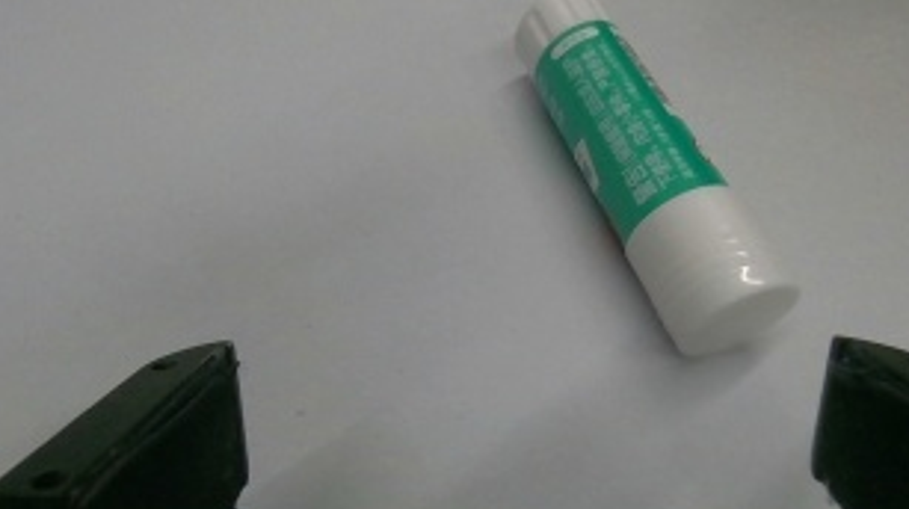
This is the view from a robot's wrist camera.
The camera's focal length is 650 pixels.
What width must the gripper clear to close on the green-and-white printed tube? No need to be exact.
Measured across, the green-and-white printed tube comes to 1 inch.

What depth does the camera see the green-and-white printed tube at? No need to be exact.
From the viewpoint of this photo, the green-and-white printed tube is 5 inches away.

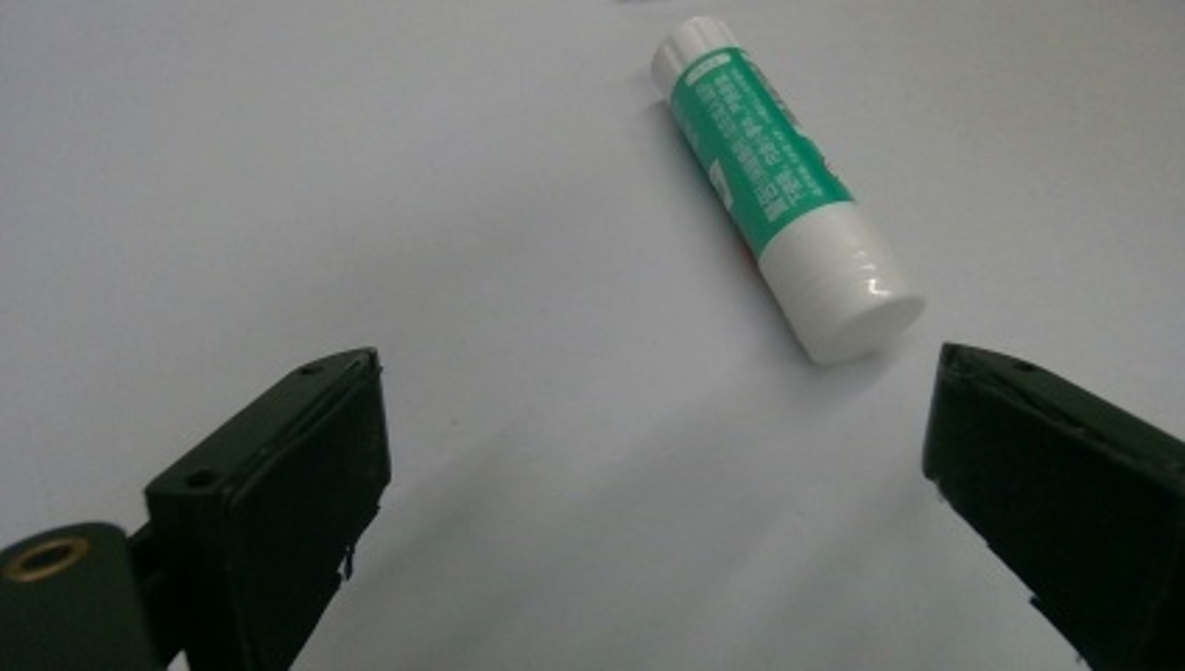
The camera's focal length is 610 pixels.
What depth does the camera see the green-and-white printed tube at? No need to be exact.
From the viewpoint of this photo, the green-and-white printed tube is 5 inches away.

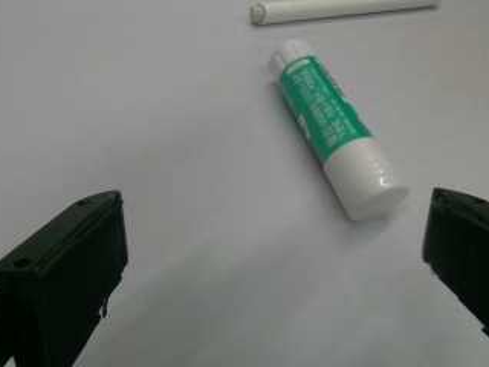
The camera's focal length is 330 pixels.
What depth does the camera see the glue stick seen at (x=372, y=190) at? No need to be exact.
From the viewpoint of this photo, the glue stick seen at (x=372, y=190) is 5 inches away.

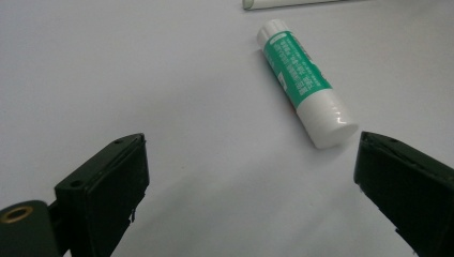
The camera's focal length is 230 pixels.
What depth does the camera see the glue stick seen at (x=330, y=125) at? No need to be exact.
From the viewpoint of this photo, the glue stick seen at (x=330, y=125) is 5 inches away.

